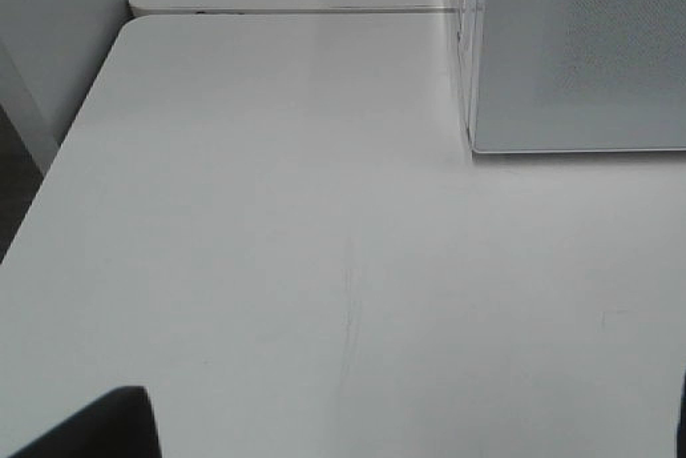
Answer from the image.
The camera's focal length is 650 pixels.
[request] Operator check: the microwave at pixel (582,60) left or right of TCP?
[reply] right
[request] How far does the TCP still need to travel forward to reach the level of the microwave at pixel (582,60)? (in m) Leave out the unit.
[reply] 0.405
